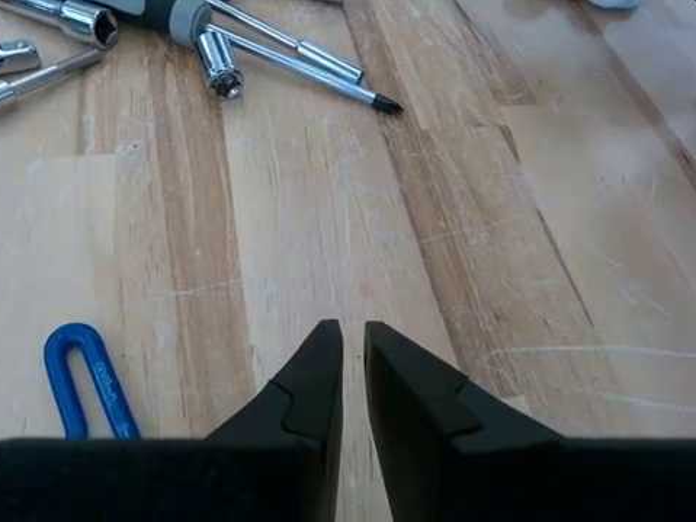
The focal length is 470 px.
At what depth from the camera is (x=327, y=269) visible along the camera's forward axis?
0.171 meters

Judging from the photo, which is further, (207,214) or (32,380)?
(207,214)

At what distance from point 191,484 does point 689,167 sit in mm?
268

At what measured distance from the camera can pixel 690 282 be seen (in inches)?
7.80

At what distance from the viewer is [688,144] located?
0.789 feet

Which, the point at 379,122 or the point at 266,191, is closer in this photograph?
the point at 266,191

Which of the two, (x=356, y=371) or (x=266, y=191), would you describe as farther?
(x=266, y=191)

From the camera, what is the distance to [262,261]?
0.167 m

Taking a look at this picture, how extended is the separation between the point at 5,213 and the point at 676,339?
0.818 feet

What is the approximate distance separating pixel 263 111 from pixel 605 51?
19.4 centimetres

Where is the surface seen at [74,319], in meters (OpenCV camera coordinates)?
(-0.088, 0.019, 0.145)

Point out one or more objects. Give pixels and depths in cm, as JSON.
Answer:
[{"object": "blue loop handle", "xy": [86, 380], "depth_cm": 13.7}]

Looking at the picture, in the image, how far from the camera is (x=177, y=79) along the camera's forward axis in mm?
204

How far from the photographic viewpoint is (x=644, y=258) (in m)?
0.200

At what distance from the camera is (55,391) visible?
130 mm

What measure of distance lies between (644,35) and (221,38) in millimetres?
240

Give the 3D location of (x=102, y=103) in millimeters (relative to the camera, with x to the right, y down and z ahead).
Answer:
(-103, -66, 190)

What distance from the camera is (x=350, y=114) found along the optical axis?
0.211m
